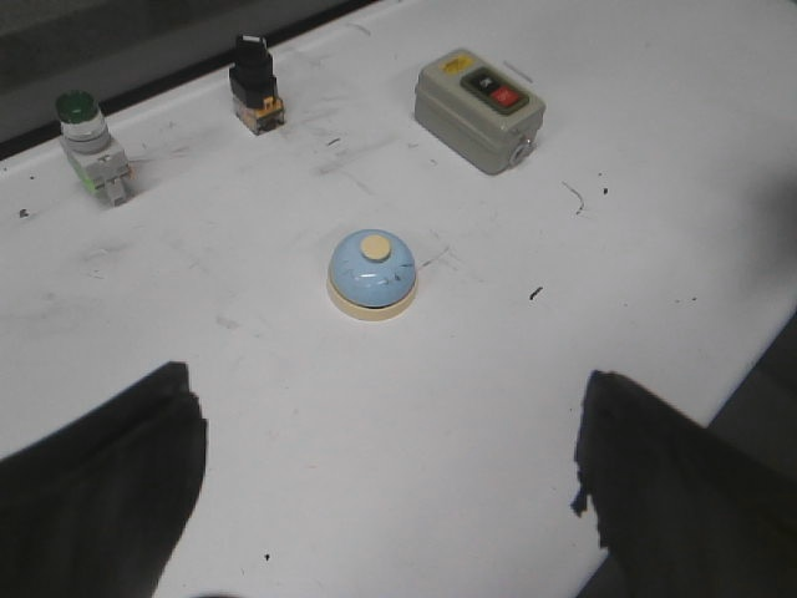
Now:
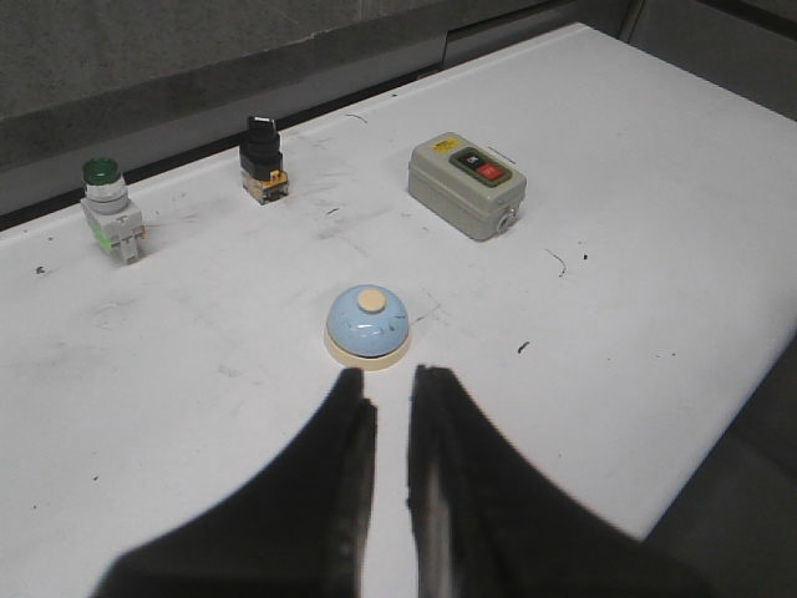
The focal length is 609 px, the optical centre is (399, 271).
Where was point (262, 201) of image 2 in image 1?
[256, 131]
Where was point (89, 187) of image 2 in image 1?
[64, 125]
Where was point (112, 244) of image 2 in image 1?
[97, 186]
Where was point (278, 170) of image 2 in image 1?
[272, 96]
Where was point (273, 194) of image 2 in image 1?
[268, 124]
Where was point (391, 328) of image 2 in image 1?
[397, 277]
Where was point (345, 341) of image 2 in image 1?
[348, 292]
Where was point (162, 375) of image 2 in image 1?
[158, 328]
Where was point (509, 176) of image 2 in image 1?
[526, 102]
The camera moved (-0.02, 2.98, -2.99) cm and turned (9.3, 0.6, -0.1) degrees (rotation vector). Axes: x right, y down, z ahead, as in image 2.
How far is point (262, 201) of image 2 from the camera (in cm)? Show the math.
Match in image 1: (256, 131)
Lens distortion: small
Without the rotation = (256, 131) rotated by (-9.3, -0.6, 0.1) degrees = (253, 232)
Shift in y = 232 - 201 = 31 px
Pixels from centre = 232 - 271 = -39 px
Depth = (focal length · move down - pixels from centre · move ahead) / shift = (609 · 2.98 - (-39) · (-2.99)) / 31 = (1814.82 - 116.61) / 31 = 1698.21 / 31 = 54.8 cm
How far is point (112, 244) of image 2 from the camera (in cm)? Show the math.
Match in image 1: (97, 186)
Lens distortion: small
Without the rotation = (97, 186) rotated by (-9.3, -0.6, 0.1) degrees = (92, 285)
Shift in y = 285 - 244 = 41 px
Pixels from centre = 285 - 271 = 14 px
Depth = (focal length · move down - pixels from centre · move ahead) / shift = (609 · 2.98 - 14 · (-2.99)) / 41 = (1814.82 - (-41.86)) / 41 = 1856.68 / 41 = 45.3 cm
